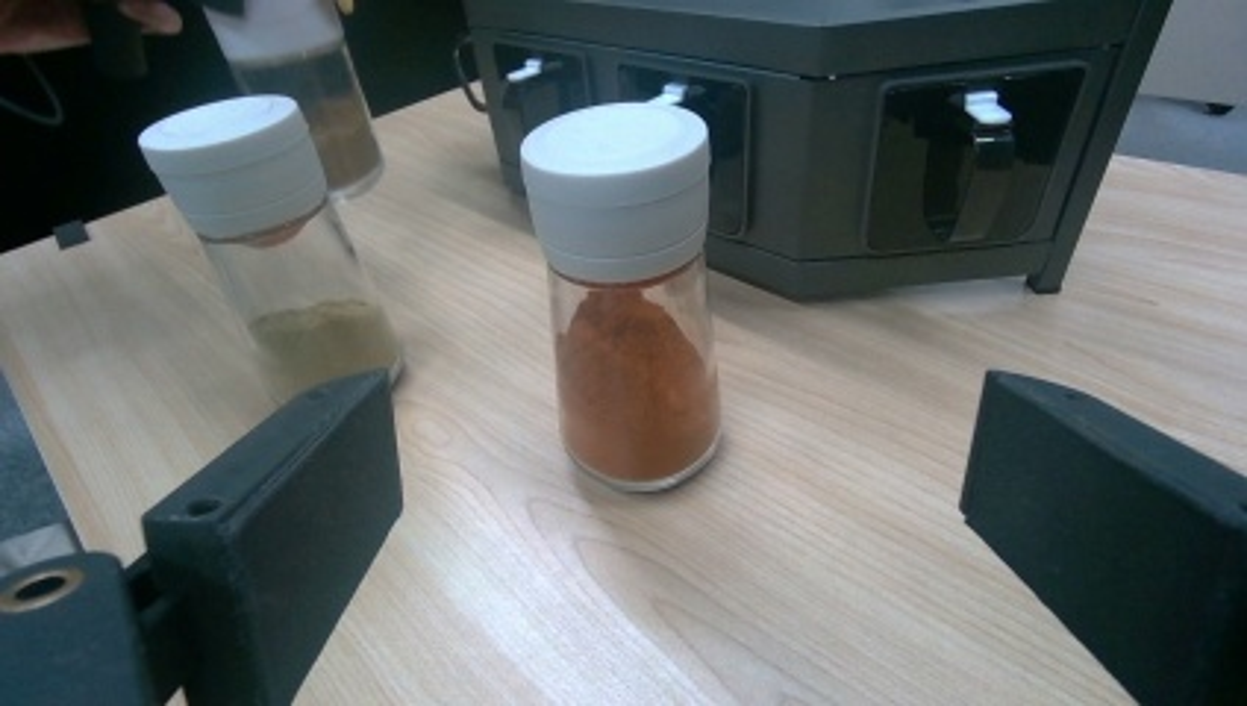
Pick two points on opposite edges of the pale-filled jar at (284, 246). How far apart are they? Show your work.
True size ≈ 5.5 cm
Edges: (219, 279), (340, 218)
Apparent size = sqrt((340 - 219)^2 + (279 - 218)^2) = 136 px
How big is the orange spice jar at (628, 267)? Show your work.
True size ≈ 14.3 cm
Edges: (609, 107), (656, 490)
Apparent size = sqrt((656 - 609)^2 + (490 - 107)^2) = 386 px
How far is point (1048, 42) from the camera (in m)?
0.263
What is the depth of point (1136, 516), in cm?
7.0
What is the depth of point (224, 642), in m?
0.062
